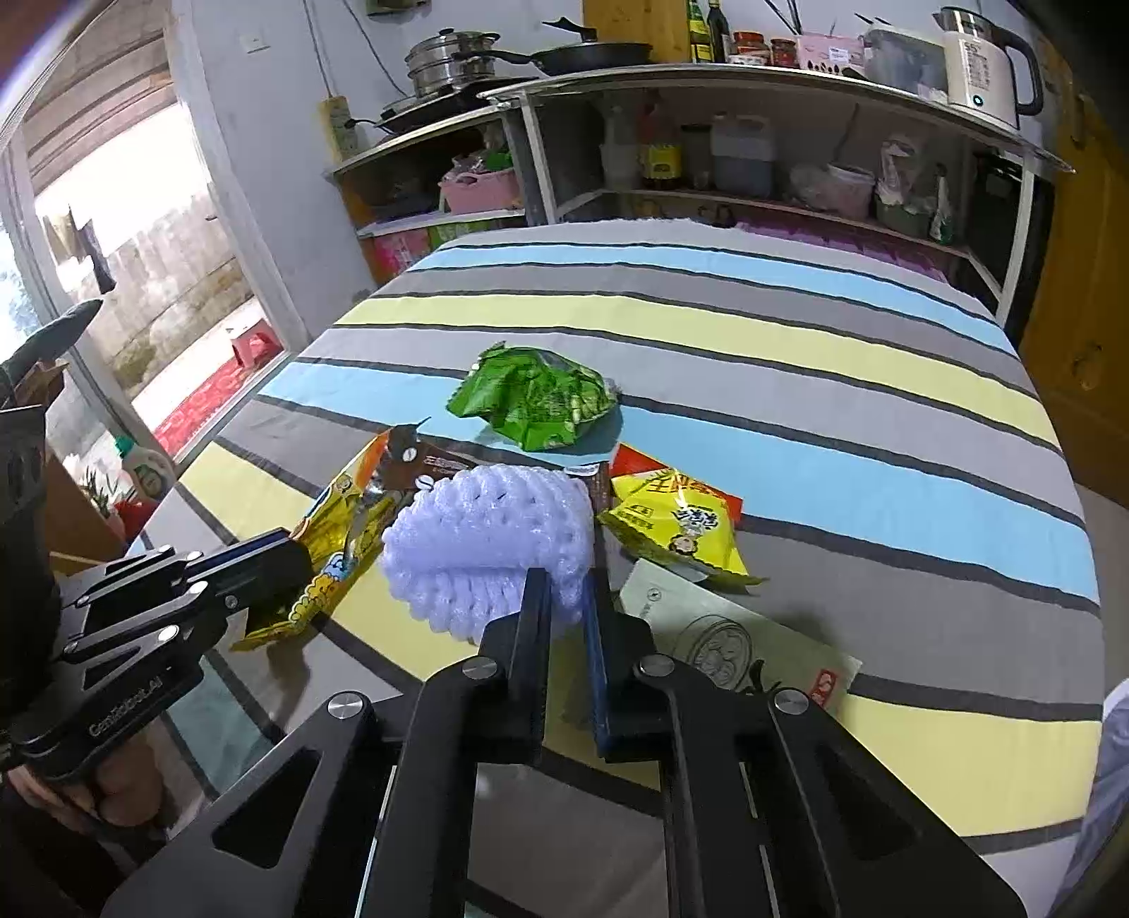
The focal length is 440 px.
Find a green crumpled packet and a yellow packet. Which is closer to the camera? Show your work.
Green crumpled packet: at (537, 396), depth ≈ 18.5 cm
Yellow packet: at (671, 523), depth ≈ 12.2 cm
Depths: 12.2 < 18.5
Closer to the camera: yellow packet
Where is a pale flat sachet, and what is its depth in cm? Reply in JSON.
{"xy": [734, 643], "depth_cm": 11.7}
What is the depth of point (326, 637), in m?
0.146
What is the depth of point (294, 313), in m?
1.109
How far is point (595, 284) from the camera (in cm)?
29.3
